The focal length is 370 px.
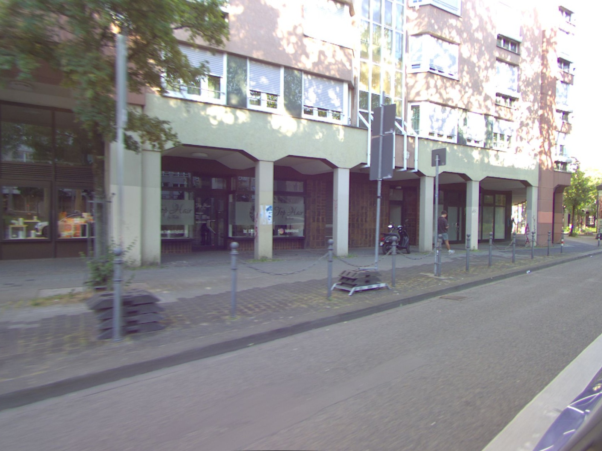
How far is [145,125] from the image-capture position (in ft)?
19.7

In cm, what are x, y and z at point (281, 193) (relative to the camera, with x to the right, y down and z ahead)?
(-81, -124, 1489)

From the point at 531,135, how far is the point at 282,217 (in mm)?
13973

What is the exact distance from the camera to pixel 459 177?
710 inches

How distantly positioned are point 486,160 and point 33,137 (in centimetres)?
2039

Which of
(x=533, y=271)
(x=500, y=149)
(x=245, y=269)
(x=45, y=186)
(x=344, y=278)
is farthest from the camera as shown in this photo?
(x=500, y=149)

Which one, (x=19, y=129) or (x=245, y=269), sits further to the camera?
(x=19, y=129)

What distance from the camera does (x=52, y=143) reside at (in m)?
10.9

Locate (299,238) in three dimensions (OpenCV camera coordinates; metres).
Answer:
(-0.08, 0.54, 15.88)

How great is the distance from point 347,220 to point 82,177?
416 inches

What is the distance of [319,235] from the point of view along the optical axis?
16.0 metres

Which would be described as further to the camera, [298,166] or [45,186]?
[298,166]

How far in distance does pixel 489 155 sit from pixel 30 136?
67.8 ft

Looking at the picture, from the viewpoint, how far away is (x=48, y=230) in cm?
1082

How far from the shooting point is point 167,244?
13.0 meters

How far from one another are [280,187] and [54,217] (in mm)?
9339

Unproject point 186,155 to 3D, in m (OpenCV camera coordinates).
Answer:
(-4.01, -2.36, 12.84)

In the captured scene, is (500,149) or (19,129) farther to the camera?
(500,149)

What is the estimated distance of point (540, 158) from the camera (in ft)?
66.8

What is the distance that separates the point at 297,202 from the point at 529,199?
1294cm

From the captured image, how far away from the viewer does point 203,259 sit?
11487mm

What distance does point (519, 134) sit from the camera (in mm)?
19320

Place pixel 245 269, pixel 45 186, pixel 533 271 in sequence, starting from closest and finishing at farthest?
pixel 245 269 < pixel 45 186 < pixel 533 271
